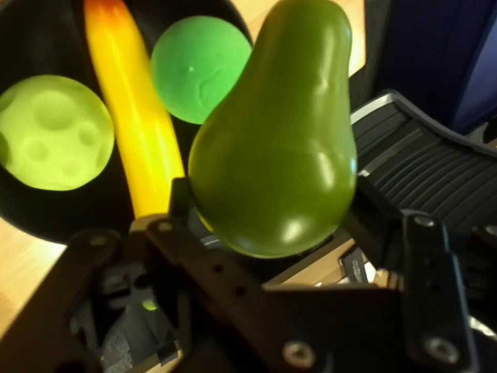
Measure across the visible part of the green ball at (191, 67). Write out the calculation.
Actual span: about 5.9 cm
Edge pixels: (163, 103), (228, 22)
Apparent span = sqrt((228 - 163)^2 + (103 - 22)^2) = 104 px
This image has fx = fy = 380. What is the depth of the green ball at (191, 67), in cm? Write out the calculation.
Depth = focal length * actual span / apparent span = 380 * 5.9 / 104 = 21.6 cm
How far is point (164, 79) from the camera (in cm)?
21.3
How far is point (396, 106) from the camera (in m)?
1.231
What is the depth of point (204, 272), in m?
0.091
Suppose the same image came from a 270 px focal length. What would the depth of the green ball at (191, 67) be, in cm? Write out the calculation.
Depth = focal length * actual span / apparent span = 270 * 5.9 / 104 = 15.3 cm
